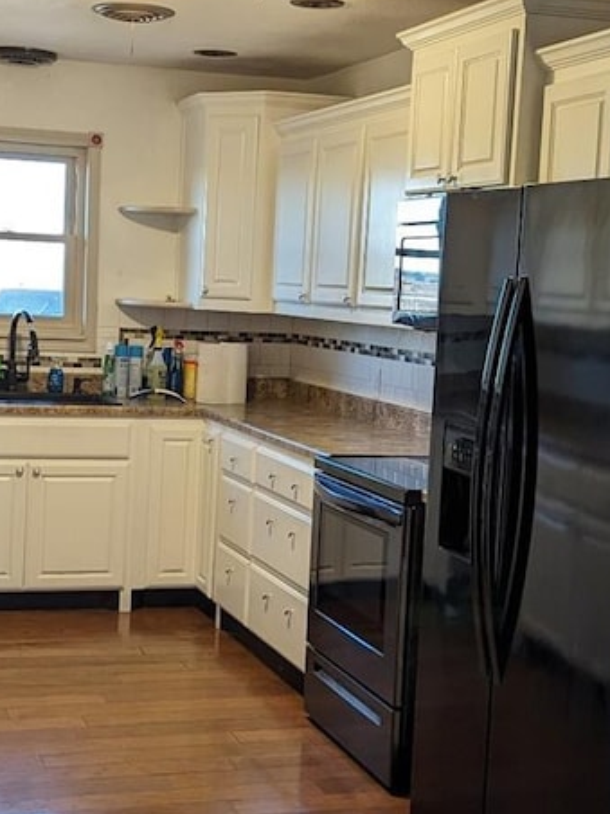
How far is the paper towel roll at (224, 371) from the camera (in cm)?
664.1
